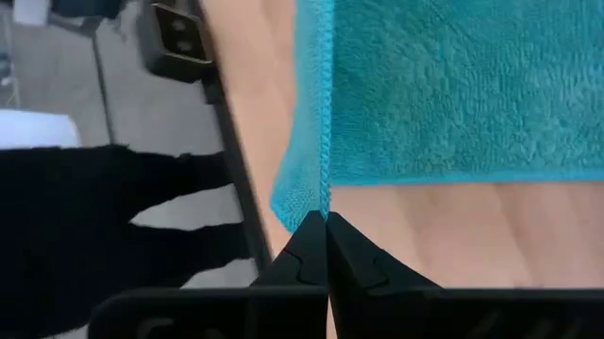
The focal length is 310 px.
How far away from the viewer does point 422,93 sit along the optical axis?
0.167m

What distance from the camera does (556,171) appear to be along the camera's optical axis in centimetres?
13.9

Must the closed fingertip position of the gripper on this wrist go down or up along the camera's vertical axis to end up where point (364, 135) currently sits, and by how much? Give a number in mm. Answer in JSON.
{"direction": "up", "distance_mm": 40}

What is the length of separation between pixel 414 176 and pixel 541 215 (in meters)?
0.061

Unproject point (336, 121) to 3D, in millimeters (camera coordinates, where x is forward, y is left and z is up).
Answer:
(190, -22, 30)

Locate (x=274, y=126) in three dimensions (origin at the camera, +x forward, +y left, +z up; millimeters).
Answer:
(225, 20, 33)

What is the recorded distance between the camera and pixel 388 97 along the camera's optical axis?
0.176 meters

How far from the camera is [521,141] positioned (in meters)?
0.145

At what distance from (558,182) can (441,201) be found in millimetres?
52

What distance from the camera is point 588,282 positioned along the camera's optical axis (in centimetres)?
13.9

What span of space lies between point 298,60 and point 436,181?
0.380 ft

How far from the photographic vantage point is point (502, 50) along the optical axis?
0.477 feet

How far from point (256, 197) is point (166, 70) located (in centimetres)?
12.1

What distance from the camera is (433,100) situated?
16.4cm

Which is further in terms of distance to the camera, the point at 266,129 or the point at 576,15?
the point at 266,129

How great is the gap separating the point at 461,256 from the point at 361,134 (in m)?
0.088

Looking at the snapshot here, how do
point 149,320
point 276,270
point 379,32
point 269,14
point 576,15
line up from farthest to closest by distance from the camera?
point 269,14 → point 379,32 → point 576,15 → point 276,270 → point 149,320

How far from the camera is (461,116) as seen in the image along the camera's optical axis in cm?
15.8

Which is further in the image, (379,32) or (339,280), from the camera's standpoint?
(379,32)

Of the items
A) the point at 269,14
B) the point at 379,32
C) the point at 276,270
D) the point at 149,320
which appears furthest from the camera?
the point at 269,14

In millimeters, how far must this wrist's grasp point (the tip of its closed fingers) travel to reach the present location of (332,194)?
95

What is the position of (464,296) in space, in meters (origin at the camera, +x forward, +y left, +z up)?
(0.036, -0.019, -0.015)

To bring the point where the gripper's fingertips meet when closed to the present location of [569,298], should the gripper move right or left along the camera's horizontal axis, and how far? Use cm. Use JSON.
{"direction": "right", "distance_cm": 2.1}

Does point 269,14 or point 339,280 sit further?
point 269,14

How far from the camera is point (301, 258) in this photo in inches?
2.78

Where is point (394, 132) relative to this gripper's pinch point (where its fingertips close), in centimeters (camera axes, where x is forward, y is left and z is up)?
(6.8, -4.4, 4.1)

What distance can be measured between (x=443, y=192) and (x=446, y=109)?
0.045m
